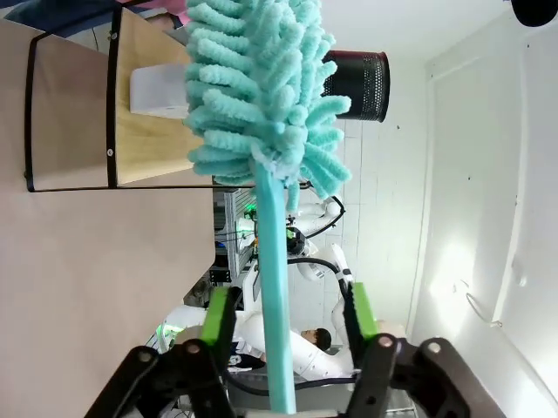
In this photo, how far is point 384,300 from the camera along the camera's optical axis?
150.55 inches

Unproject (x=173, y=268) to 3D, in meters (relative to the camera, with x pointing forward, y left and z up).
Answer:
(0.798, 0.283, -0.146)

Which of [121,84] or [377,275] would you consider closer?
[121,84]

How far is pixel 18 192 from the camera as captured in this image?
307 mm

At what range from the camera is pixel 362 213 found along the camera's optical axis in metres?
3.665

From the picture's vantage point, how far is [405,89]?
328.2 centimetres

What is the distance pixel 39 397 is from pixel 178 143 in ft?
1.452

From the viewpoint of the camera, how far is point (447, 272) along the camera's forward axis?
289.7 cm

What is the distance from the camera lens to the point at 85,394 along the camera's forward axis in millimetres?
401

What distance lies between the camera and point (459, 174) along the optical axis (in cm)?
265.1

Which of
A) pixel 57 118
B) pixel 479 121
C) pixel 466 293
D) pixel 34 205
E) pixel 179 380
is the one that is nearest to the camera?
pixel 179 380

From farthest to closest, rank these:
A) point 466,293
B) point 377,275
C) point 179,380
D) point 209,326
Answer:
point 377,275 > point 466,293 > point 209,326 > point 179,380

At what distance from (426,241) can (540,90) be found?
2.414 m

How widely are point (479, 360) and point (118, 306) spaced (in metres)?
2.751

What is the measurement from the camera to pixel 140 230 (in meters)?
0.637

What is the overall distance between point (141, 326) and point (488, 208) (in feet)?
8.238

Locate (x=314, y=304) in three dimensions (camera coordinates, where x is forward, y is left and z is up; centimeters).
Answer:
(393.3, -44.3, -116.6)

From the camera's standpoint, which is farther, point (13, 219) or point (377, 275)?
point (377, 275)

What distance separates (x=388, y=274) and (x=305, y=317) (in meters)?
1.211

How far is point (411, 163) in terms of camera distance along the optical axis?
3456mm

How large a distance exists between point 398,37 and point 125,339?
311.4cm

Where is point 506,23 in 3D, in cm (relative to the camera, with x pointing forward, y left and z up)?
(150.9, -159.8, 133.6)
